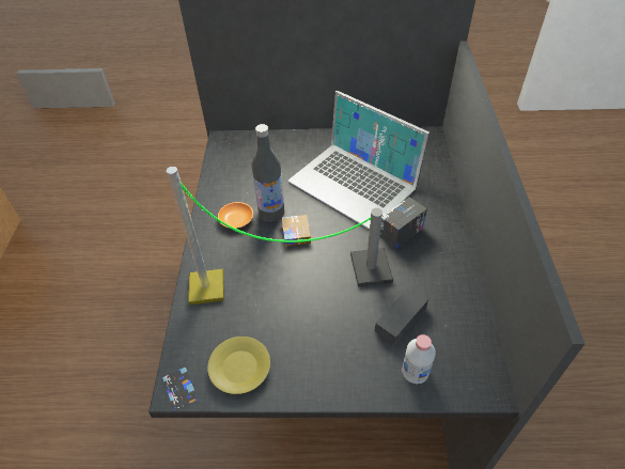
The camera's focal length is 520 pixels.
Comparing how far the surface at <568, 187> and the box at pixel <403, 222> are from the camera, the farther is the surface at <568, 187>.
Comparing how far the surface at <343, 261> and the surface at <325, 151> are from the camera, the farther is the surface at <325, 151>.
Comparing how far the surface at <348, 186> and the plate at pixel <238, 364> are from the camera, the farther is the surface at <348, 186>.
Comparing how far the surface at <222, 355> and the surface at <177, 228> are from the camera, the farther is the surface at <177, 228>.
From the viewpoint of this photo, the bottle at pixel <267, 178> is 1.34 meters away.
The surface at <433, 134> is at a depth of 1.71 meters.
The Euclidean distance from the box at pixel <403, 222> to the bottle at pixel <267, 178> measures 0.37 meters.
